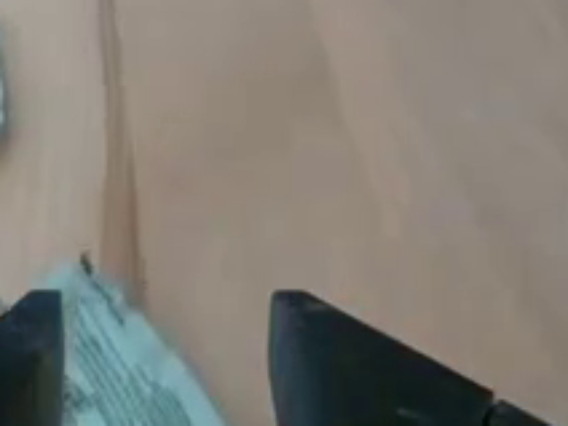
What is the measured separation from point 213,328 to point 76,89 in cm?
8.0

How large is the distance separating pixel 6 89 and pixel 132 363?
95 mm

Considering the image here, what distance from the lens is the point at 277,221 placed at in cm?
17.6

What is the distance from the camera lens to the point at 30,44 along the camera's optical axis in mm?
227

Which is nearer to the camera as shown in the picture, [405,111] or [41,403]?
[41,403]

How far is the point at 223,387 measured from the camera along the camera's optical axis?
0.520ft

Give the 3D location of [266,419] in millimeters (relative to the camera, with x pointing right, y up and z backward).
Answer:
(-4, -36, -154)

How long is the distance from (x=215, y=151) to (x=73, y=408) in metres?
0.064

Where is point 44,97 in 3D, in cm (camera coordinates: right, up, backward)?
(-6.1, 2.9, -21.3)

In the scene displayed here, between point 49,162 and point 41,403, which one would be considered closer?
point 41,403

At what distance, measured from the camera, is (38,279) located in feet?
0.594

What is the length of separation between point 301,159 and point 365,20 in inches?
1.57

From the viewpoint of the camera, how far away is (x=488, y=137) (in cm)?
17.7

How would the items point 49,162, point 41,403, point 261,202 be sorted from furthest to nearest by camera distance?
point 49,162 → point 261,202 → point 41,403

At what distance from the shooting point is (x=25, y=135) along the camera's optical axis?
20.7 centimetres

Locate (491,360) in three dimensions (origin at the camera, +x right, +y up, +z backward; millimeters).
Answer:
(32, -24, -152)

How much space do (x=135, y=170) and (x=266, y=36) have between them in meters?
0.046

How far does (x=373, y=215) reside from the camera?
17.2 cm

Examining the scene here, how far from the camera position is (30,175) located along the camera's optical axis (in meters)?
0.199

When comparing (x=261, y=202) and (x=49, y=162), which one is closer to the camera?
(x=261, y=202)

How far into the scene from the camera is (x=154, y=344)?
0.162 m

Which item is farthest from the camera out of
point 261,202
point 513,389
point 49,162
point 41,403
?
point 49,162

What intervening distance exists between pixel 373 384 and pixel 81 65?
0.515 feet
